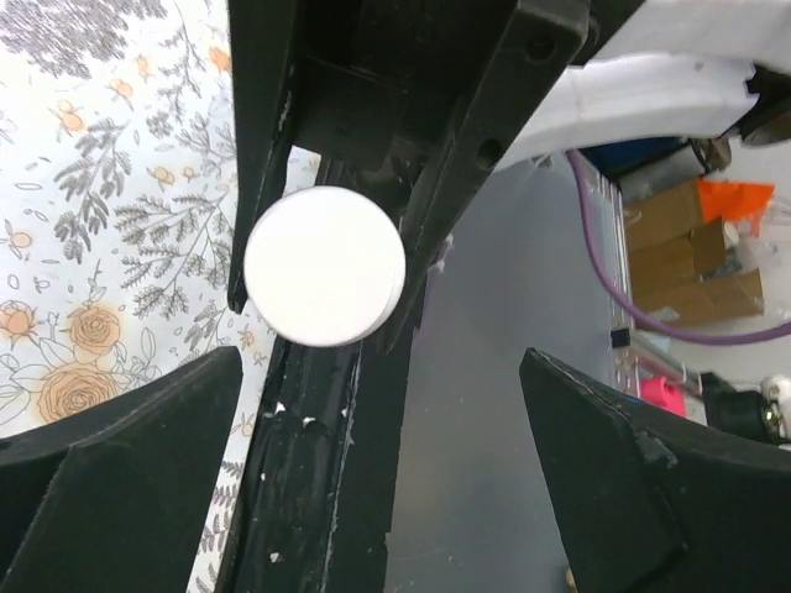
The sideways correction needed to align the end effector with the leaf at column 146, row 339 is 15.1 centimetres left.
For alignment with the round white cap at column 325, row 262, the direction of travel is left.
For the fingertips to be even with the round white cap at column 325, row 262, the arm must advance 1.3 centimetres.
